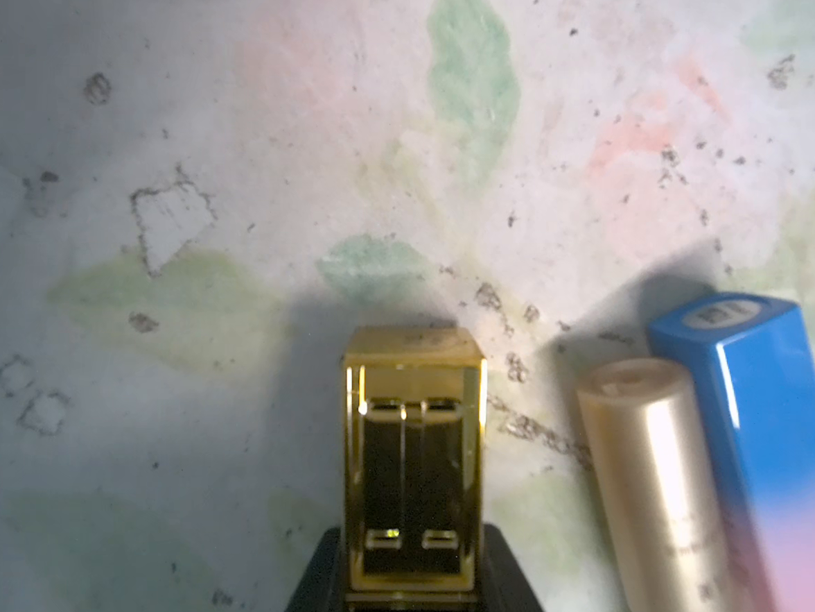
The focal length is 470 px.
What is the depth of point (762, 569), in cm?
8.5
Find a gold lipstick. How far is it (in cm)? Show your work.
Pixel: (412, 400)
Edge pixels: (344, 491), (480, 491)
Size in the image = 480 − 344 = 136 px
Physical size ≈ 2.2 cm
Depth = focal length × physical size ÷ size in the image = 470 × 2.2 ÷ 136 = 7.6 cm
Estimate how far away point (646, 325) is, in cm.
9.8
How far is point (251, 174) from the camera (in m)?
0.09
